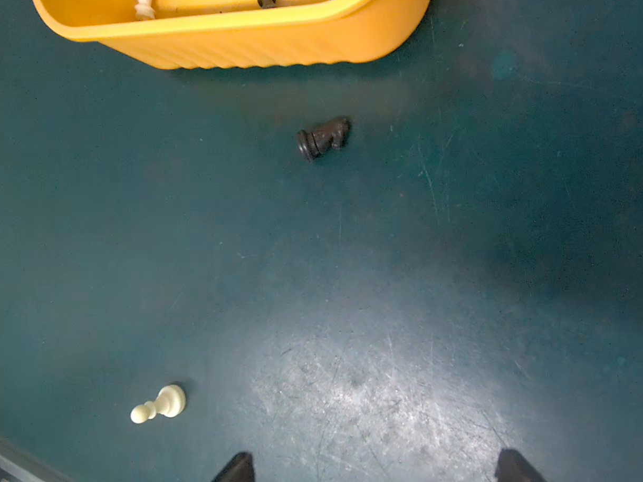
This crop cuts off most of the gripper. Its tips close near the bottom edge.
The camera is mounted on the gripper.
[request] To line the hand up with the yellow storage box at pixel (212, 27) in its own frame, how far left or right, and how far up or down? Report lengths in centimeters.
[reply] left 7.5 cm and up 11.1 cm
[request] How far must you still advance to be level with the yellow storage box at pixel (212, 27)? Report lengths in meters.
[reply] 0.141 m
